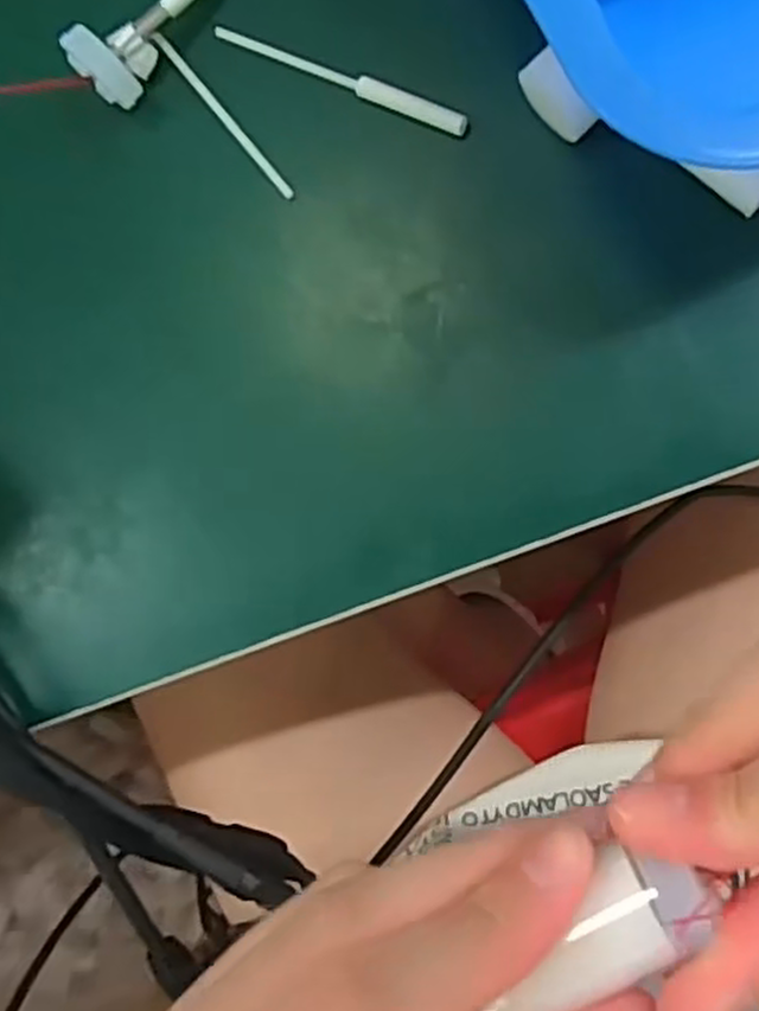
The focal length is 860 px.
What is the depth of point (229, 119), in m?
0.228
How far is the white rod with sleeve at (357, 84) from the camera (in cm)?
22.4
